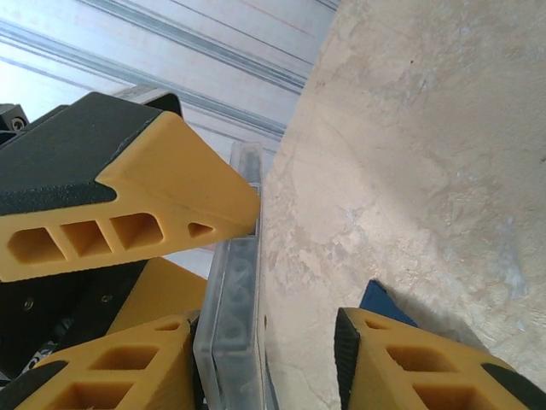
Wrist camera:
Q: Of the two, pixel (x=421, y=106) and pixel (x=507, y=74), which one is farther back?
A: It's pixel (x=421, y=106).
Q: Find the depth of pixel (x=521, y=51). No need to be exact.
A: Around 16 cm.
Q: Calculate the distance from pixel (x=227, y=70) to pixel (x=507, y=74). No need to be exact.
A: It comes to 36 cm.
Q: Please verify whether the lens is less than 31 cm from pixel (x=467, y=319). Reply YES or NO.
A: YES
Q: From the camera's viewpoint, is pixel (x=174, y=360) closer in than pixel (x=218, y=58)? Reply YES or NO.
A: YES
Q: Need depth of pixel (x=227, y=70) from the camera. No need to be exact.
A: Somewhere near 46 cm.
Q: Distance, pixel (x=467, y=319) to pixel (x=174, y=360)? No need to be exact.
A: Roughly 14 cm.
